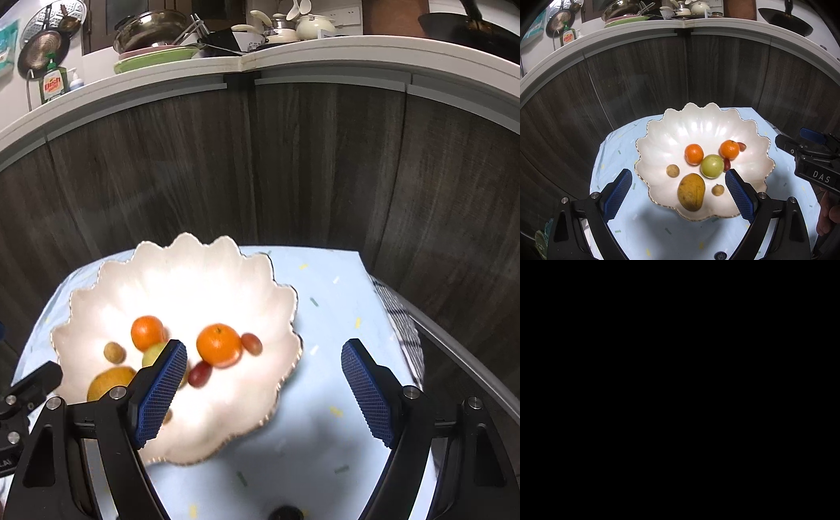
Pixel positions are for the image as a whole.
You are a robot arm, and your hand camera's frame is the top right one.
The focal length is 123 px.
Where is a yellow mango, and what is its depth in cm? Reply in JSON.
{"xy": [691, 192], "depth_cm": 18.3}
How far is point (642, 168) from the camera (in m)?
0.212
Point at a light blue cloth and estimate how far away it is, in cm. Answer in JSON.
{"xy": [624, 220], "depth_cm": 18.5}
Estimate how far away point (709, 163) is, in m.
0.221
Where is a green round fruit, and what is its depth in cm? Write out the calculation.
Pixel: (712, 166)
Edges: (703, 175), (720, 157)
Size in the image = sqrt((720 - 703)^2 + (175 - 157)^2) = 25 px
Physical size ≈ 4.8 cm
Distance from the camera = focal length * physical size / size in the image = 123 * 4.8 / 25 = 23.6 cm
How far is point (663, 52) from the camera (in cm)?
42.3
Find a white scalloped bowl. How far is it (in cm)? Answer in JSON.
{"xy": [700, 126], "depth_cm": 32.6}
